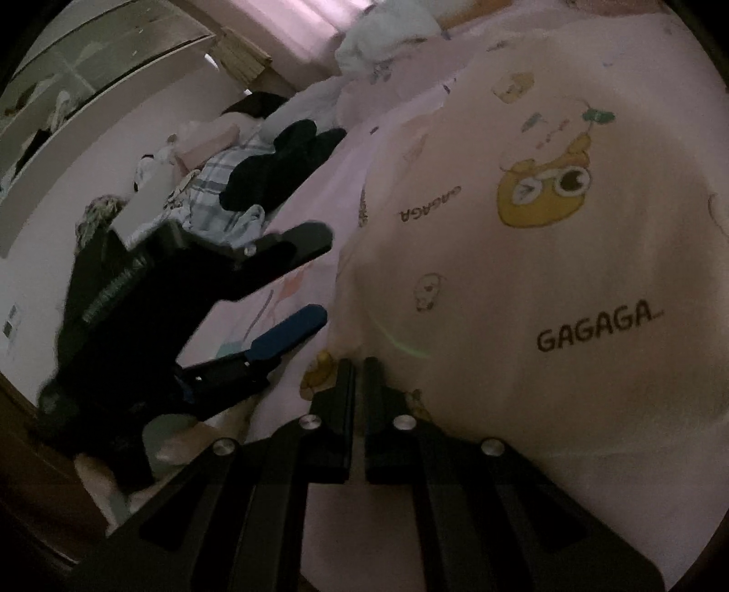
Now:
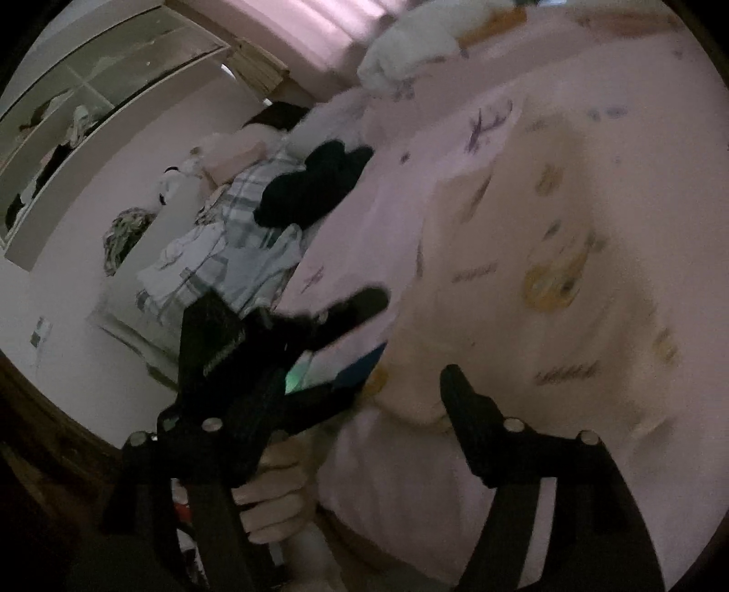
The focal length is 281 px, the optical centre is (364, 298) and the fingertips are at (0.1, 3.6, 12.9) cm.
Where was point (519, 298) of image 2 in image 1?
[494, 217]
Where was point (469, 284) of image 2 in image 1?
[425, 218]
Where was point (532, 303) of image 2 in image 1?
[515, 220]
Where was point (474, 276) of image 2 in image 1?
[430, 208]
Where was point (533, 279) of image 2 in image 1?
[512, 185]
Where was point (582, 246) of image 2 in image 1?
[579, 122]
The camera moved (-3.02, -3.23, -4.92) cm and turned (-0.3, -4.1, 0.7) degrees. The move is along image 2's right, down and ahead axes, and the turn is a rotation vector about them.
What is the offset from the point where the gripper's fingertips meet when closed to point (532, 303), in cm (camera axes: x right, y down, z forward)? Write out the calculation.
Same point in image 1: (515, 220)
Lens distortion: too large to triangulate
Depth ≈ 12.2 cm
Right of the camera ≈ 8.3 cm
Down from the camera ≈ 0.3 cm
From the fingertips = (right, down, depth) - fingertips = (8.3, 0.3, 12.2) - (0.1, 3.6, 12.9) = (8.2, -3.3, -0.7) cm
Between the fingers? no
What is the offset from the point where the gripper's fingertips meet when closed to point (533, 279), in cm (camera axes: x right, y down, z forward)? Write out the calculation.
Same point in image 1: (512, 185)
Lens distortion: too large to triangulate
Depth ≈ 12.8 cm
Right of the camera ≈ 8.9 cm
Down from the camera ≈ -1.0 cm
From the fingertips = (right, down, depth) - fingertips = (8.9, -1.0, 12.8) - (0.1, 3.6, 12.9) = (8.8, -4.6, -0.1) cm
Between the fingers? no
